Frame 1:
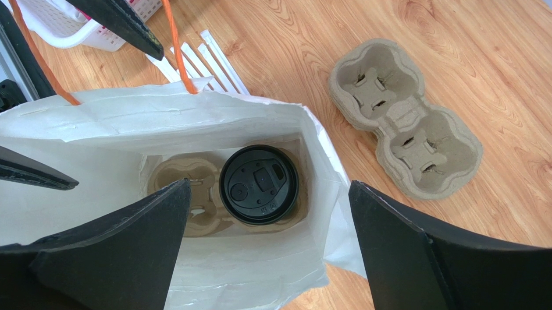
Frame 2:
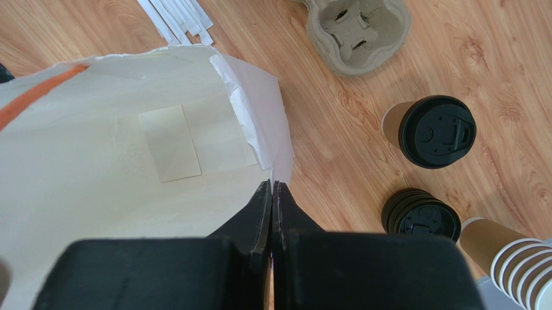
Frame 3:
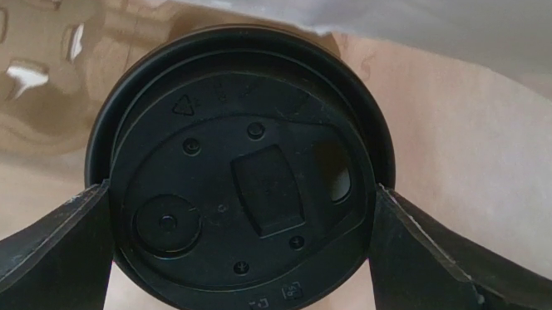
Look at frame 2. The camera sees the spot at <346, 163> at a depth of 17.0 inches.
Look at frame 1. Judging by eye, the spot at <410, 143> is 15.1 inches from the camera.
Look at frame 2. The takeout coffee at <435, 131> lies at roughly 12.6 inches from the camera.
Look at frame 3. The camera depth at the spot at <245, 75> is 5.4 inches.
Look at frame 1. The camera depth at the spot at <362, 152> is 16.5 inches.
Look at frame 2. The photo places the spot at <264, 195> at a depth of 4.6 inches.
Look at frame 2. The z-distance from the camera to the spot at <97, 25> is 14.6 inches.
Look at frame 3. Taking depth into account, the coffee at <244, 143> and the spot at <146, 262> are 1.7 inches apart.
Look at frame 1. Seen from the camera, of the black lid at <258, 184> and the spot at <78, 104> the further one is the black lid at <258, 184>.
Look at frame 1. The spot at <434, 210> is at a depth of 15.8 inches.
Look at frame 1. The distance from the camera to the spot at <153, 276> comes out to 4.1 inches.
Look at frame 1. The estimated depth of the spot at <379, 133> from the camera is 14.2 inches.
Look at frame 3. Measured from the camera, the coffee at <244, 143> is 5.5 inches away.
